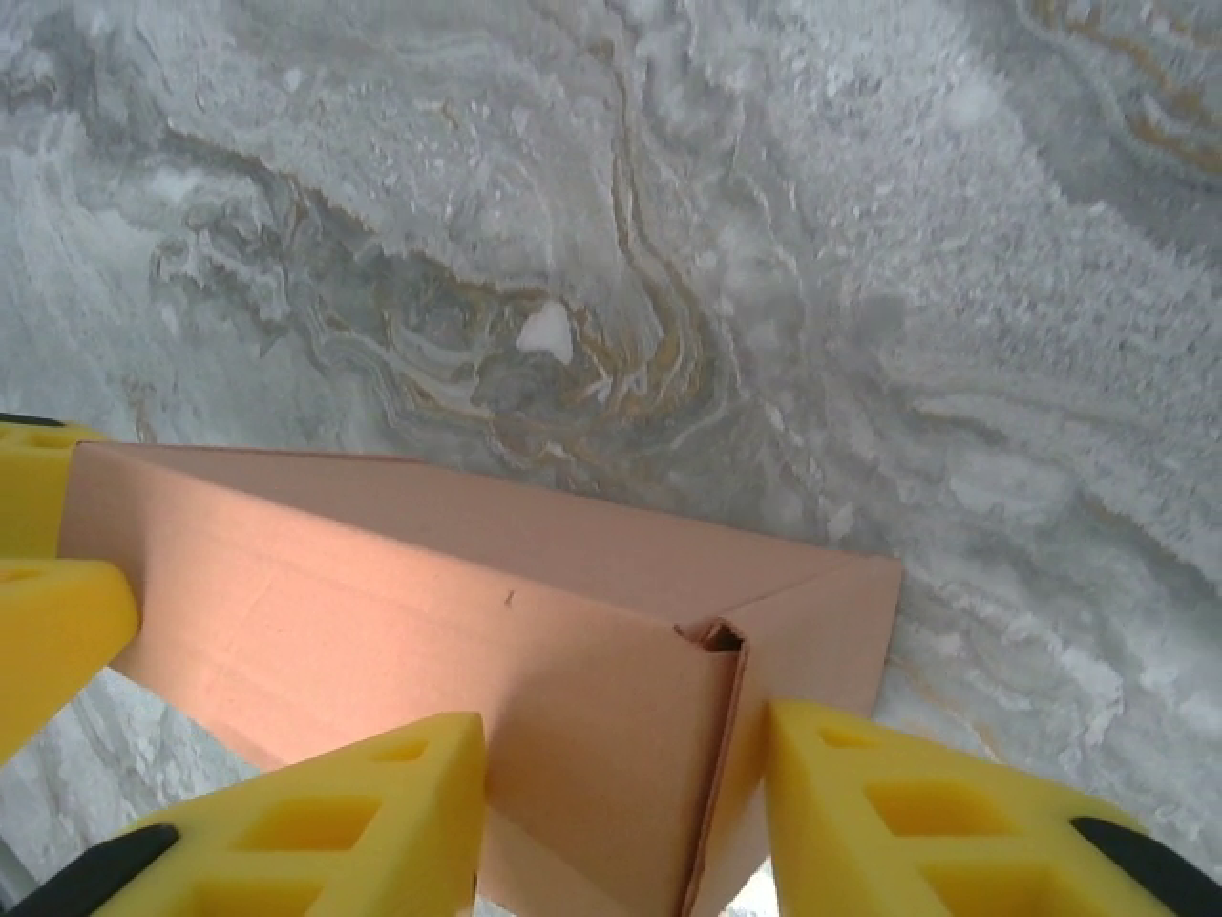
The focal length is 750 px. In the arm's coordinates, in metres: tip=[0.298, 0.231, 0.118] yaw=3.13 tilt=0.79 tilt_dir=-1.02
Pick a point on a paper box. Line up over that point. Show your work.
Paper box: pixel (440, 593)
Spot straight below the gripper: (622, 741)
Error right in the image ≈ -0.023 m
Error up in the image ≈ 0.019 m
Image right, in the arm's axes = (cos(yaw), sin(yaw)) = (cos(3.13), sin(3.13)) = (-1.000, 0.012)
Image up, in the arm's axes = (-sin(yaw), cos(yaw)) = (-0.012, -1.000)
Move = error right * image right + error up * image up = -0.023 * (-1.000, 0.012) + 0.019 * (-0.012, -1.000) = (0.023, -0.019) m
Goal = tip + move = (0.298, 0.231) + (0.023, -0.019) = (0.321, 0.212) m
Length of the move = sqrt(0.023^2 + (-0.019)^2) = 0.030 m
Lined up before moving (within 0.02 m)? 0.030 >= 0.02, so no
